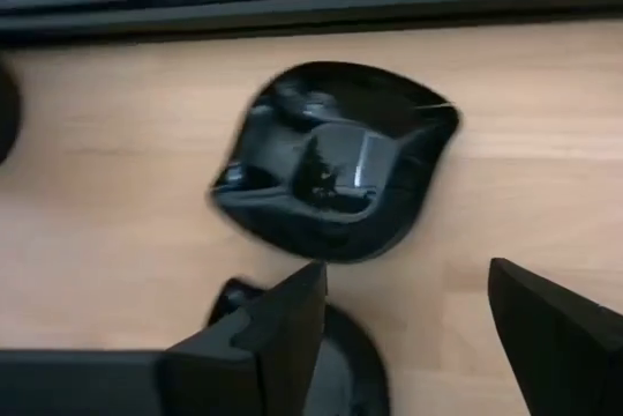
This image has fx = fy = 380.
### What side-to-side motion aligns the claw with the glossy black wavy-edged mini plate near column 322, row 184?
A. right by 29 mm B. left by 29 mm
B

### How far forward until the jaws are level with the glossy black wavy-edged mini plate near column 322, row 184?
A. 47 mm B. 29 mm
A

